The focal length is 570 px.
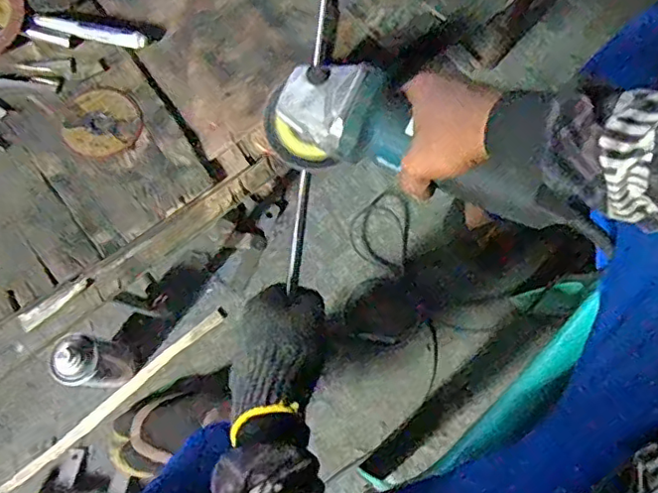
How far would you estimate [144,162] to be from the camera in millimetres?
506

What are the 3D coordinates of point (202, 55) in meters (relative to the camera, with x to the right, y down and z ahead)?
(-0.124, -0.188, 0.547)

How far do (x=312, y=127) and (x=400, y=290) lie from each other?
484 mm

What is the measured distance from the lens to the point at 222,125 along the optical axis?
529 mm

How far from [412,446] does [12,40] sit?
713 mm

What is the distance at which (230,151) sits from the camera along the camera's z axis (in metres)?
0.53

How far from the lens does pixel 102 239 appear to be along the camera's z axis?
19.11 inches

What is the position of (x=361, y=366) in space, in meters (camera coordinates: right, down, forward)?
(0.050, 0.182, 0.875)

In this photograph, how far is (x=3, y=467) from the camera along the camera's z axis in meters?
0.81

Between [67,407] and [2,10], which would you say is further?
[67,407]

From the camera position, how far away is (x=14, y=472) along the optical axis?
80.4 cm

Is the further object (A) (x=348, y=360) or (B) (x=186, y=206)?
(A) (x=348, y=360)

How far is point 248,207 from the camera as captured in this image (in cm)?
89.8

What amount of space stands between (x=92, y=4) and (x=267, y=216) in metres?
0.43

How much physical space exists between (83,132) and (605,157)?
1.391 ft

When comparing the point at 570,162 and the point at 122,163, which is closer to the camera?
the point at 570,162

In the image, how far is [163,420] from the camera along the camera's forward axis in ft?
2.65

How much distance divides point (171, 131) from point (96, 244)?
123 millimetres

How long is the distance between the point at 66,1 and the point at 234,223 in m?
0.43

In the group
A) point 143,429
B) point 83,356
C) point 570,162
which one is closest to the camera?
point 570,162

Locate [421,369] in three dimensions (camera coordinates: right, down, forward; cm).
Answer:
(13.9, 18.6, 87.0)

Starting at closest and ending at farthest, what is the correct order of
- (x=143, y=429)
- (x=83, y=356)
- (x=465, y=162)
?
(x=465, y=162), (x=83, y=356), (x=143, y=429)

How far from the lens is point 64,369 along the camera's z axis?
69.1cm
